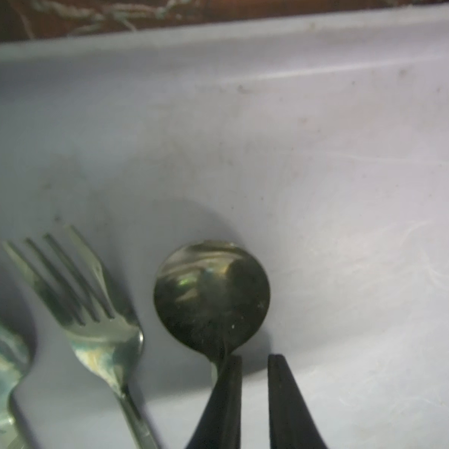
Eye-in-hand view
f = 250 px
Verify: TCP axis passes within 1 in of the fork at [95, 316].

No.

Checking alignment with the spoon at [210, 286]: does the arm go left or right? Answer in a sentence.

Measured against the claw, the spoon at [210, 286] lies left.

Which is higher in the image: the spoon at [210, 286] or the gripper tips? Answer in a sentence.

The spoon at [210, 286] is higher in the image.

